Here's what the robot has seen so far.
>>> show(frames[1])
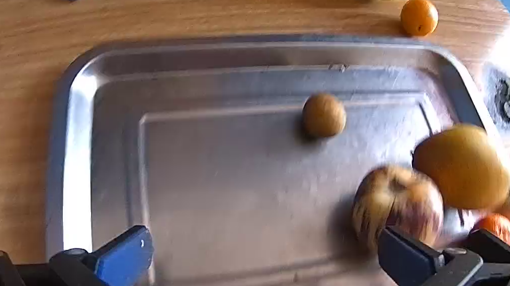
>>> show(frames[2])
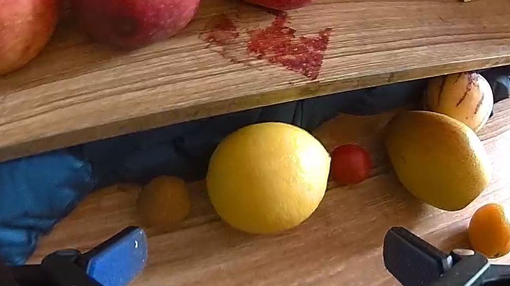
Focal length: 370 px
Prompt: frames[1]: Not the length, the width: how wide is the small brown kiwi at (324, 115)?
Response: I'd estimate 3cm.

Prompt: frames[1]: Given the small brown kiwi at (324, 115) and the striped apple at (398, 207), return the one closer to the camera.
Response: Pretty sure it's the striped apple.

